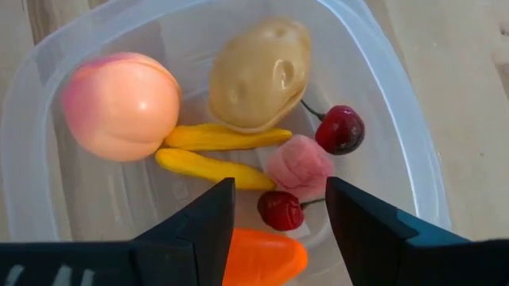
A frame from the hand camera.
### False or true: from the camera, it is false that the cherry at pixel x=339, y=131 is left of the tan potato?
true

### After a 180-degree roll of the camera about its lens axis, is the tan potato pictured to the left or right of the cherry at pixel x=339, y=131?
right

### Cropping slivers off the image's lower edge, which object is lost sooner, the orange carrot or the tan potato?
the orange carrot

### Going from the top of the image toward the bottom, which do you get to later: the cherry at pixel x=339, y=131 or the orange carrot?
the orange carrot

